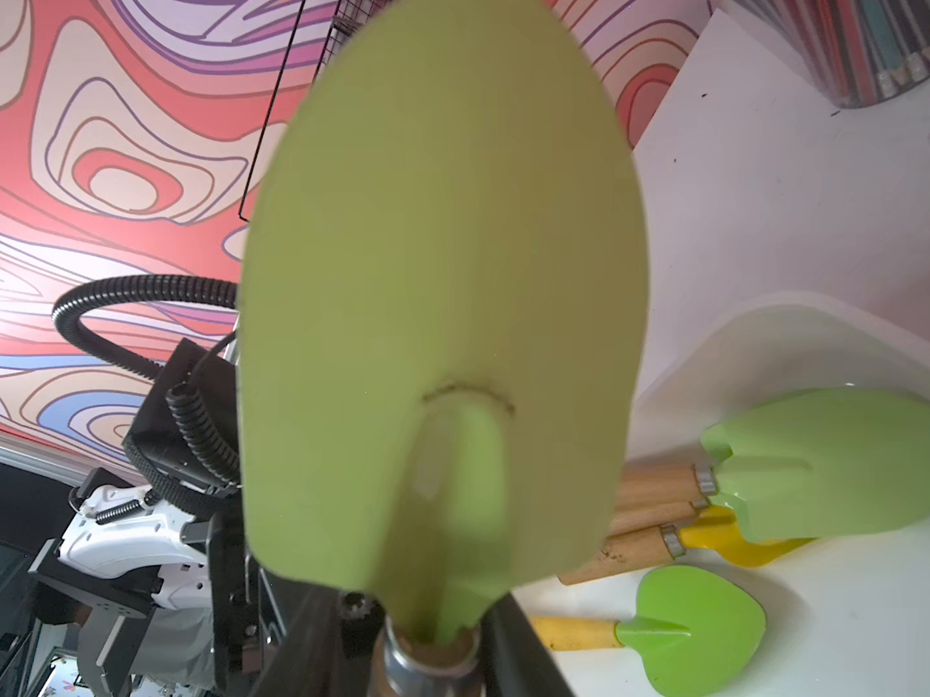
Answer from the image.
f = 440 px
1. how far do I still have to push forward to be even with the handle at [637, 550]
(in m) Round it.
about 0.15 meters
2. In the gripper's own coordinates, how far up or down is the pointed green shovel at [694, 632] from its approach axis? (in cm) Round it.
down by 18 centimeters
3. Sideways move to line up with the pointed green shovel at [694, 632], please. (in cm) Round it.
right by 18 centimeters
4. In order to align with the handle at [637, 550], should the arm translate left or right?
right
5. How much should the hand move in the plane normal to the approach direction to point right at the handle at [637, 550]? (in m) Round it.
right by 0.16 meters, then down by 0.16 meters
